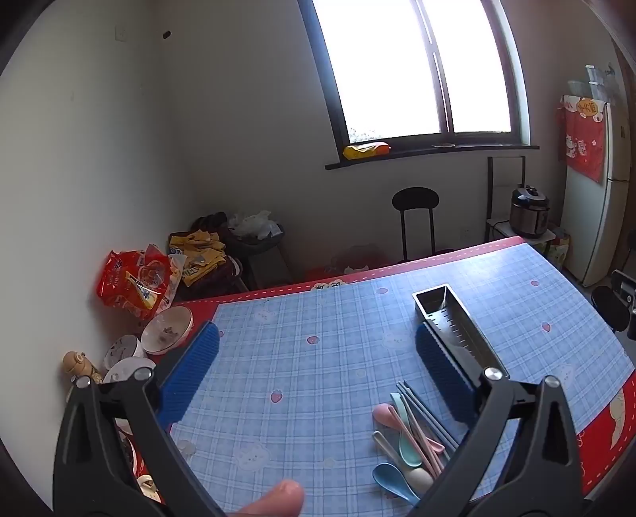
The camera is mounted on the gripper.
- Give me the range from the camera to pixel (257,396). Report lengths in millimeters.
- approximately 436 mm
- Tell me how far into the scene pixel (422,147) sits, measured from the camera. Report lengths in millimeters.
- approximately 1258 mm
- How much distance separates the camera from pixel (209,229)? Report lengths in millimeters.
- approximately 1131 mm
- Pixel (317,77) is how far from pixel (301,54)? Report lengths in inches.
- approximately 6.6 in
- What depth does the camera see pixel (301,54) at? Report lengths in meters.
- approximately 0.975 m
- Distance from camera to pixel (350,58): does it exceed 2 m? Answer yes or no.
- no
